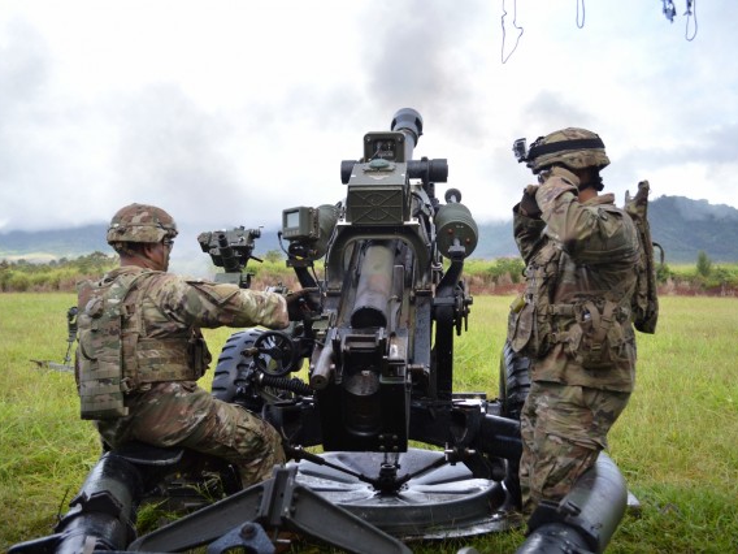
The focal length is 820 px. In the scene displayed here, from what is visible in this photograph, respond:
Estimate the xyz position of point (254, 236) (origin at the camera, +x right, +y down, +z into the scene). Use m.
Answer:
(-0.81, -0.29, 5.81)

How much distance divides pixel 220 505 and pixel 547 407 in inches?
66.3

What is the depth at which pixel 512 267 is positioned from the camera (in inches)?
1063

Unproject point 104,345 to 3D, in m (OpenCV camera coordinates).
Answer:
(-1.26, 0.33, 3.92)

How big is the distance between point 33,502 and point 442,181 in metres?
3.37

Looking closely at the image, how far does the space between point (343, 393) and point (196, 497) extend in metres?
1.44

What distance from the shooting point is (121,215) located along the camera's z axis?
13.9 ft

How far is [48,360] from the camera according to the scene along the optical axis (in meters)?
9.98

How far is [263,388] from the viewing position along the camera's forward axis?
5457 mm

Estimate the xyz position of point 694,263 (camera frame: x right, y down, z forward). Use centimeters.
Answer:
(1302, -55, 3255)

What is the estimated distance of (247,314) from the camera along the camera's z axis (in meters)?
4.08

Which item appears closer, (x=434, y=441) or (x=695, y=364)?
(x=434, y=441)

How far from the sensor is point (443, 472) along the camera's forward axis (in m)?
5.80

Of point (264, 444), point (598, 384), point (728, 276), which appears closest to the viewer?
point (598, 384)

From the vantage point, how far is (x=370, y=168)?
470cm

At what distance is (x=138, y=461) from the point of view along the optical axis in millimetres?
4034

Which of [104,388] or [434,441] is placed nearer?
[104,388]

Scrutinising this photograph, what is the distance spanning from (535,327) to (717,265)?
28.8 metres

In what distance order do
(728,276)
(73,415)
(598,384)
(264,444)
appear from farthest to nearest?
1. (728,276)
2. (73,415)
3. (264,444)
4. (598,384)

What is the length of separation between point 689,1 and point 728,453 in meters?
3.62

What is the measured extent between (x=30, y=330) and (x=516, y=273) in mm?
16635

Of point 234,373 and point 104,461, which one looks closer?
point 104,461

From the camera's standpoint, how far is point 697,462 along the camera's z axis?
229 inches
